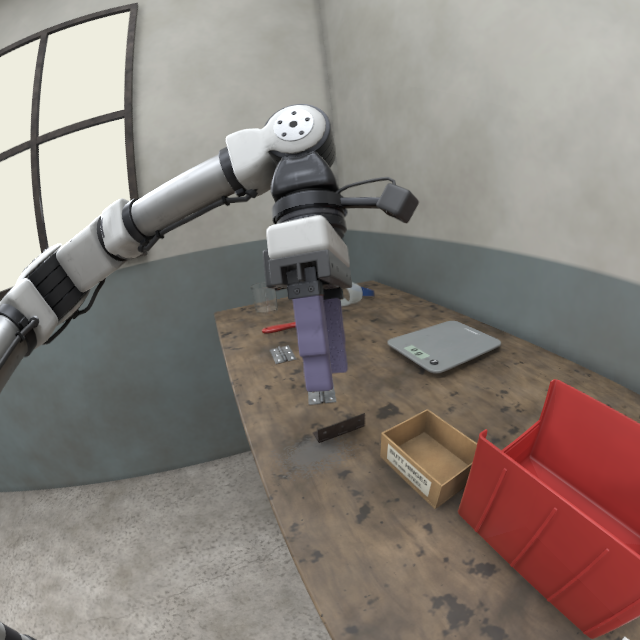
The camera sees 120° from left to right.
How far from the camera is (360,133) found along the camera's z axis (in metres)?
1.050

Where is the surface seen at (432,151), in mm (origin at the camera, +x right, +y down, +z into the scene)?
(327, -490, 753)

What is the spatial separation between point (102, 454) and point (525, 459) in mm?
1789

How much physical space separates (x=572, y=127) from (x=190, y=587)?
1792 millimetres

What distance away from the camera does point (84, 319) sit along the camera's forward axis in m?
1.050

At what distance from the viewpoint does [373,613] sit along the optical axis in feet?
0.588

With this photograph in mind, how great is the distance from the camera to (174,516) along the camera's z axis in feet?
3.704

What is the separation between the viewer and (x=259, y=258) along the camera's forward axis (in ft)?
4.241

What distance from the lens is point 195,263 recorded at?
1.190 metres

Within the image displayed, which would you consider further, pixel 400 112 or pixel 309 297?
pixel 400 112

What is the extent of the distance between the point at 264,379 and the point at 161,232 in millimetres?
370

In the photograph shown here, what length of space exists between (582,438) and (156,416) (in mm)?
1576

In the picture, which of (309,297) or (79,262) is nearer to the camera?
(309,297)

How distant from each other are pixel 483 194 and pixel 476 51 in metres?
0.389

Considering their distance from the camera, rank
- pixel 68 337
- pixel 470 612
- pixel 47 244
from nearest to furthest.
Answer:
pixel 470 612
pixel 47 244
pixel 68 337

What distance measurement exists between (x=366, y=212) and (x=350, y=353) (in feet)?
2.391

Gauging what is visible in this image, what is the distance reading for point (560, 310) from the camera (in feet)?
1.700

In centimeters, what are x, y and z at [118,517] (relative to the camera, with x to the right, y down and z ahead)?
(-101.0, 99.0, 106.8)

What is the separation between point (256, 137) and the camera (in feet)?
0.815

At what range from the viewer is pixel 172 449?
4.559 ft

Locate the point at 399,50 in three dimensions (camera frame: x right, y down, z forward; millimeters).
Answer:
(258, -874, 693)

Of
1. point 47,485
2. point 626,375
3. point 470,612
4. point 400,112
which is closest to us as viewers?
point 470,612

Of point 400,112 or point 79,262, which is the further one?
point 400,112
